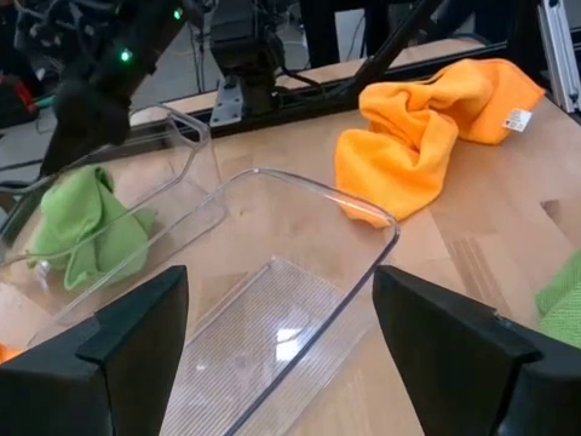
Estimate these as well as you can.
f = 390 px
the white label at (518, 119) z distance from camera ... 16.3 in.
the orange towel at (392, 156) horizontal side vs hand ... Right.
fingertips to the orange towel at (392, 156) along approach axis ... 12.3 in.
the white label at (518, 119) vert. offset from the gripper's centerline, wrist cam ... Up 0.7 in.
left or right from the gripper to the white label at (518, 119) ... Right.
